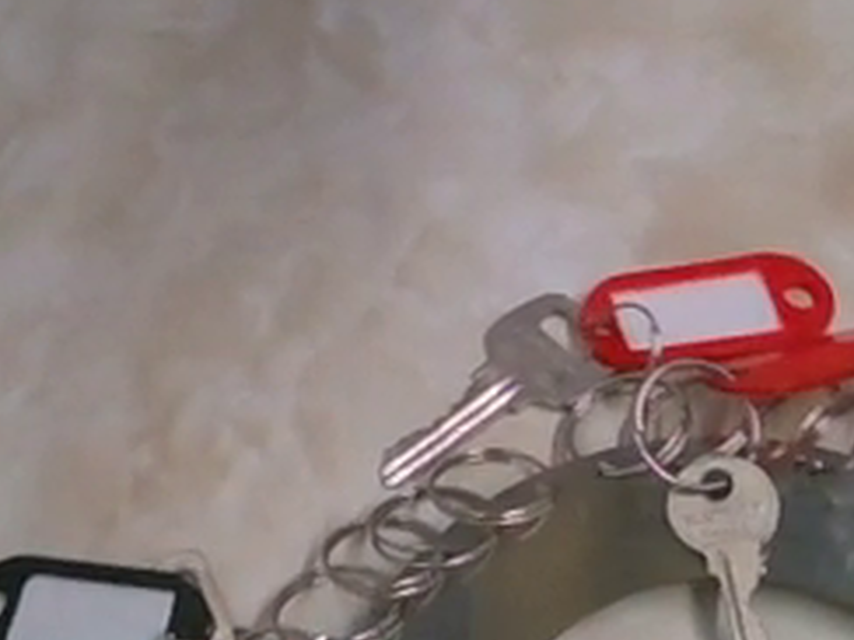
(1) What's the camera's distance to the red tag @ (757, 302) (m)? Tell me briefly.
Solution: From the viewpoint of this photo, the red tag @ (757, 302) is 0.267 m away.
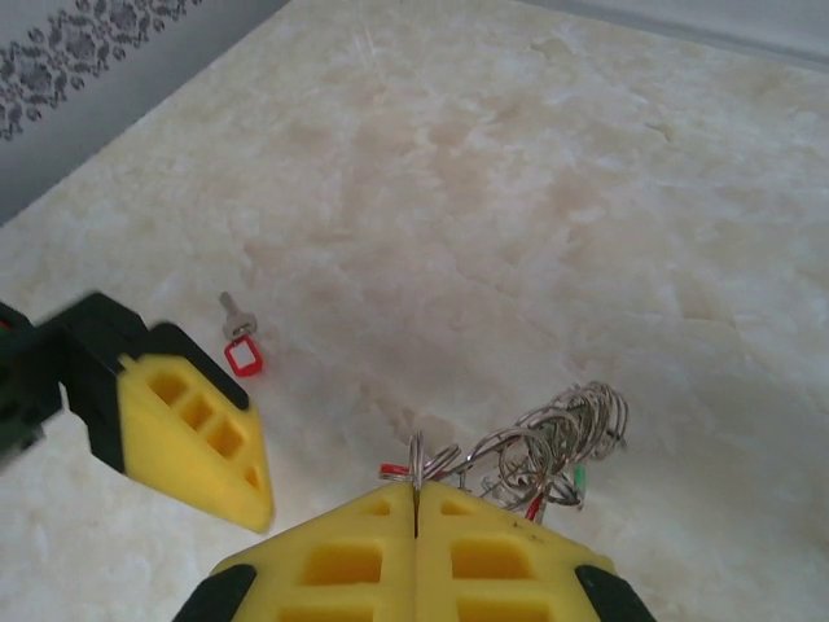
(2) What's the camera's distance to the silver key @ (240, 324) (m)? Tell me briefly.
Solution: From the viewpoint of this photo, the silver key @ (240, 324) is 0.401 m away.
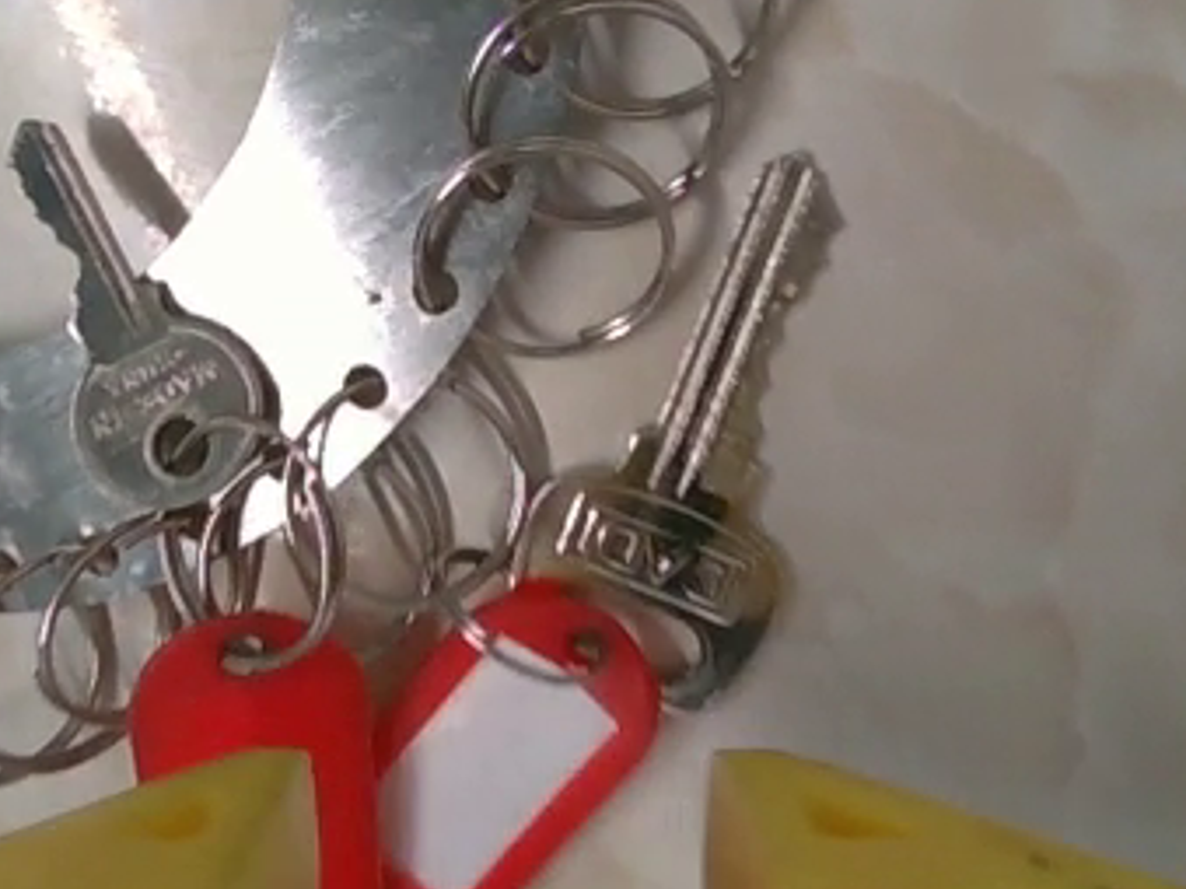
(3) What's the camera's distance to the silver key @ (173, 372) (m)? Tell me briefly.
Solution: From the viewpoint of this photo, the silver key @ (173, 372) is 0.132 m away.
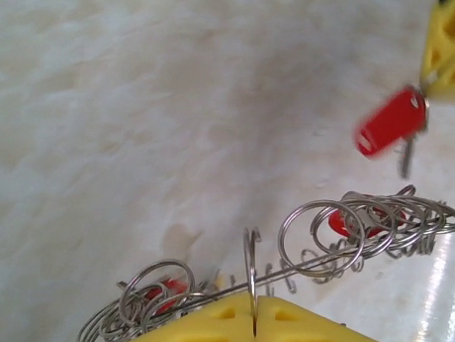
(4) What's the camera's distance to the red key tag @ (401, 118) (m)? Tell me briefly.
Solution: From the viewpoint of this photo, the red key tag @ (401, 118) is 0.186 m away.
